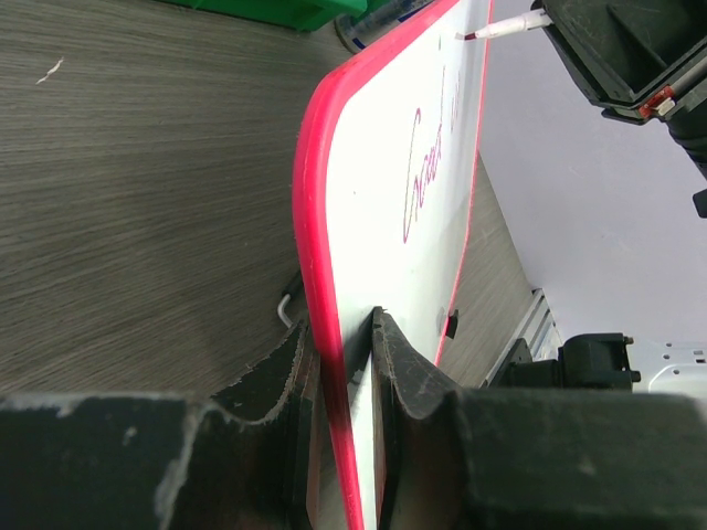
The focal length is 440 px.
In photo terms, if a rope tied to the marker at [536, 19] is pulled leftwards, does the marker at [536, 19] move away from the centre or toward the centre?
toward the centre
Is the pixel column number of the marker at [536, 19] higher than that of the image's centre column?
yes
